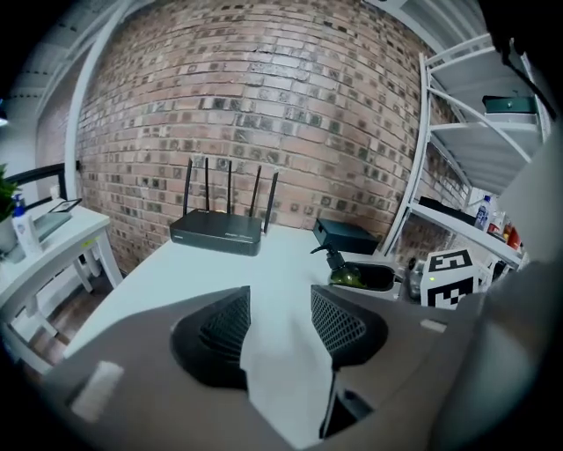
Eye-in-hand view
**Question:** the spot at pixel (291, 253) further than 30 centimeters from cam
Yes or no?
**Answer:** yes

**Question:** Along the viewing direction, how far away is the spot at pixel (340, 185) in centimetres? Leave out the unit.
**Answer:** 52.8

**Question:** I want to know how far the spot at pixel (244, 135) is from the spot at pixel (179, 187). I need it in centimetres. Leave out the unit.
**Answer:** 35.9

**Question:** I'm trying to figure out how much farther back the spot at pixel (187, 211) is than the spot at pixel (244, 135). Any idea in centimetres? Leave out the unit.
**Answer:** 9.4

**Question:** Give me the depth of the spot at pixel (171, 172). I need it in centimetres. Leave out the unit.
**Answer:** 46.1

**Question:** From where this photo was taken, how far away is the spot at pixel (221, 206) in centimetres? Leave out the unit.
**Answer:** 53.4

